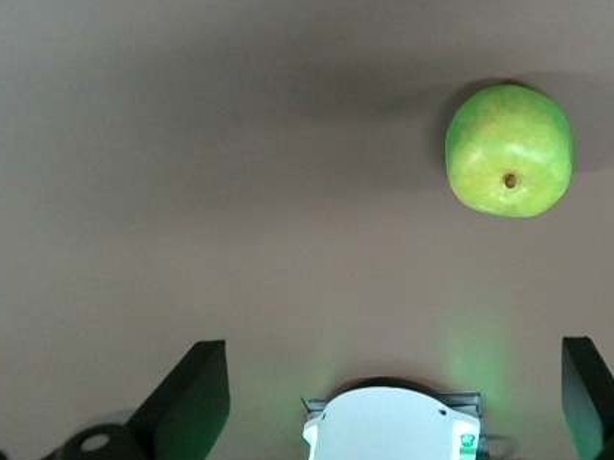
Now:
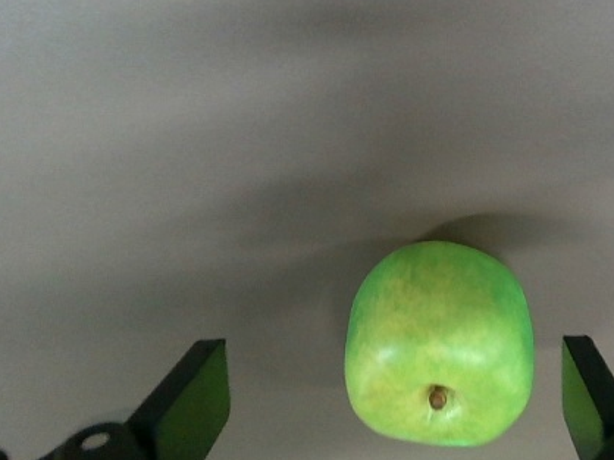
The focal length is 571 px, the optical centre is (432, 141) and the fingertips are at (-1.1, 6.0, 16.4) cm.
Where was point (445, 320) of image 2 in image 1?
[524, 129]
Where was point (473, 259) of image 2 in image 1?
[539, 96]
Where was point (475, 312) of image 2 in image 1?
[543, 127]
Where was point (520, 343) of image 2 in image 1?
[568, 150]
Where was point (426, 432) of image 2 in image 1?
[499, 204]
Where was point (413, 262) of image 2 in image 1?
[501, 94]
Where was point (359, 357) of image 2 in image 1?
[464, 150]
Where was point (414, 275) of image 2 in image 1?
[503, 102]
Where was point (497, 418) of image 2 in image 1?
[547, 196]
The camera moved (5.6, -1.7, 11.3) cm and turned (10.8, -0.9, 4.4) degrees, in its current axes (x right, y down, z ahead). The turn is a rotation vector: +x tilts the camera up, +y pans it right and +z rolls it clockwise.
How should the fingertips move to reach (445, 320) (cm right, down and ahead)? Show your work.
In image 1: (524, 129)
Lens distortion: small
With the camera's turn undone = (524, 129) rotated by (-10.8, 0.9, -4.4) degrees = (537, 230)
Disparity in x = 537 - 445 = 92 px
Pixels from centre = 537 - 432 = 105 px
Depth = (focal length * move right - pixels from centre * move ahead) / disparity = (571 * 5.6 - 105 * 11.3) / 92 = (3197.6 - 1186.5) / 92 = 2011.1 / 92 = 21.9 cm
Right of the camera = (x - centre x) * depth / focal length = (445 - 432) * 21.9 / 571 = 0.5 cm
Down from the camera = (y - centre y) * depth / focal length = (320 - 141) * 21.9 / 571 = 6.9 cm
From the fingertips = (right, down, depth) - fingertips = (0.5, 6.9, 21.9) - (-1.1, 6.0, 16.4) = (1.6, 0.9, 5.5) cm
Would closing now pinch that exact spot? no
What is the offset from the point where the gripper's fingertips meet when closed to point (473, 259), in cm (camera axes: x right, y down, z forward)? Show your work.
In image 1: (539, 96)
Lens distortion: small
With the camera's turn undone = (539, 96) rotated by (-10.8, 0.9, -4.4) degrees = (549, 195)
Disparity in x = 549 - 473 = 76 px
Pixels from centre = 549 - 432 = 117 px
Depth = (focal length * move right - pixels from centre * move ahead) / disparity = (571 * 5.6 - 117 * 11.3) / 76 = (3197.6 - 1322.1) / 76 = 1875.5 / 76 = 24.7 cm
Right of the camera = (x - centre x) * depth / focal length = (473 - 432) * 24.7 / 571 = 1.8 cm
Down from the camera = (y - centre y) * depth / focal length = (259 - 141) * 24.7 / 571 = 5.1 cm
From the fingertips = (right, down, depth) - fingertips = (1.8, 5.1, 24.7) - (-1.1, 6.0, 16.4) = (2.9, -0.9, 8.3) cm
Would closing now pinch that exact spot? no
